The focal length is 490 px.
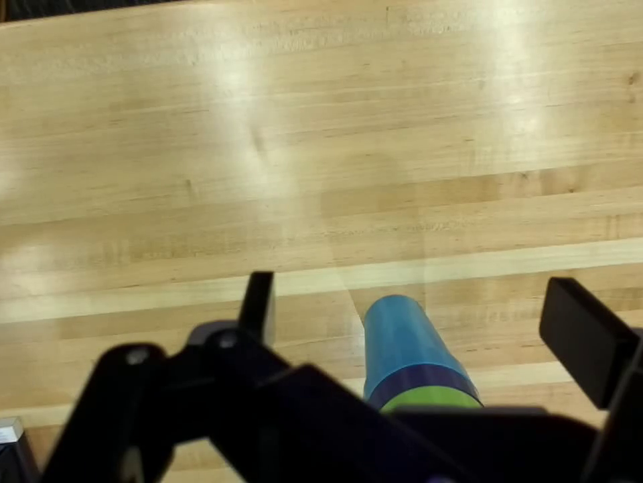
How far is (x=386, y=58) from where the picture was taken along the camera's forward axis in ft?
1.444

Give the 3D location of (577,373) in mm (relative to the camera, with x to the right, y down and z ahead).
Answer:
(73, 37, 139)

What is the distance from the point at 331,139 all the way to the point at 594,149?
0.808 feet

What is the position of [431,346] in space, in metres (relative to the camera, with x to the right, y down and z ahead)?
(0.088, 0.084, 0.394)

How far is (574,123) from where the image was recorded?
0.454 metres

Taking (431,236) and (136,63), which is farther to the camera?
(431,236)

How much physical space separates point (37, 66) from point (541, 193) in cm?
48.5

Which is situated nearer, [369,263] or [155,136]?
[155,136]

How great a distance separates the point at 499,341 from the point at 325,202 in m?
0.239

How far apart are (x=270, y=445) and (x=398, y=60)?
16.04 inches

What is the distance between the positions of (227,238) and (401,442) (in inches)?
17.05

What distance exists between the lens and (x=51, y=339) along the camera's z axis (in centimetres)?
53.0

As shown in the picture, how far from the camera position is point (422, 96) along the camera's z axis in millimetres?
449

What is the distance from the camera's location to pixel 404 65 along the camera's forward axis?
0.441m

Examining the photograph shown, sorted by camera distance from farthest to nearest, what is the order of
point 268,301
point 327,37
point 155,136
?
point 155,136, point 327,37, point 268,301

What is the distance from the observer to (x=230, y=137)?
0.463 metres

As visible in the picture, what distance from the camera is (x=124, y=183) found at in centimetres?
47.8

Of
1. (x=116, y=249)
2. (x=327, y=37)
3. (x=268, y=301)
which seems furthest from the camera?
(x=116, y=249)

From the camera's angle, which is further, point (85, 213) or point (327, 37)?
point (85, 213)

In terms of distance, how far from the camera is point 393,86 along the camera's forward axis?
447 mm

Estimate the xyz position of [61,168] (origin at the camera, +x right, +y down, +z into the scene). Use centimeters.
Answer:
(-25.1, -7.1, 47.4)

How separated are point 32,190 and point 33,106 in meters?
0.080

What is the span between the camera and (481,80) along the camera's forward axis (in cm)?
44.4
